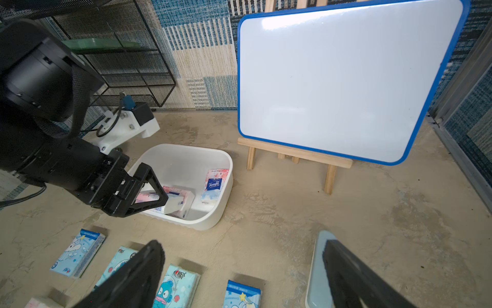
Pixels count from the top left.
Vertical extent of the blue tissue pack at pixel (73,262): 29 millimeters.
